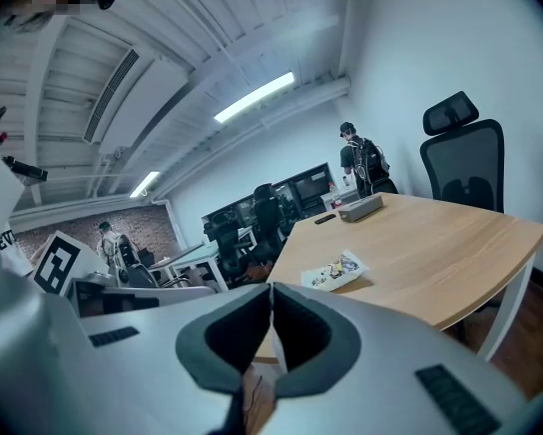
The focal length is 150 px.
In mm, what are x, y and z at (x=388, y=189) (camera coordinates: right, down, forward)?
(1317, -306, 1426)

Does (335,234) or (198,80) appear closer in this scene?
(335,234)

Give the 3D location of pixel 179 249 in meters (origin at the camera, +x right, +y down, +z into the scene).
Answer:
(-2.887, 1.016, 4.254)

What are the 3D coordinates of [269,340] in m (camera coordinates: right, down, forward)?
(-0.005, 0.256, 0.266)

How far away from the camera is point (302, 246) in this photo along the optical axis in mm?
737

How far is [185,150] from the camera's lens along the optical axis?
3.202 meters

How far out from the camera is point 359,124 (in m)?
2.291

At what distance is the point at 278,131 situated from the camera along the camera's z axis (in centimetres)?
302.9

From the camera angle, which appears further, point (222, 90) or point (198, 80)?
point (222, 90)

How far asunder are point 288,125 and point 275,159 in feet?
2.646

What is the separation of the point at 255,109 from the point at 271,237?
276.0 centimetres

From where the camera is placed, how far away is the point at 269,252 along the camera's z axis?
5.149 feet

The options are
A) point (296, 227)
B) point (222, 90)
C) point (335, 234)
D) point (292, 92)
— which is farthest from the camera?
point (292, 92)

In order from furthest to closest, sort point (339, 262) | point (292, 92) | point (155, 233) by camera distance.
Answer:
point (155, 233), point (292, 92), point (339, 262)

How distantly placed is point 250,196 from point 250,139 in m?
1.336

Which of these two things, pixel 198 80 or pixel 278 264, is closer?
pixel 278 264

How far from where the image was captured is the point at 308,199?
139.29 inches

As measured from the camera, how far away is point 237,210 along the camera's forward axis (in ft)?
12.231

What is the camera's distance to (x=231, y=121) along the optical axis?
2892mm

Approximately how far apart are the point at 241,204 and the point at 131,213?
10.397 ft

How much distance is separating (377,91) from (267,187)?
1.953m

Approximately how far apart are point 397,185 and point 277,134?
8.321 ft

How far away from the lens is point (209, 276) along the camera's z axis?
1.808 meters
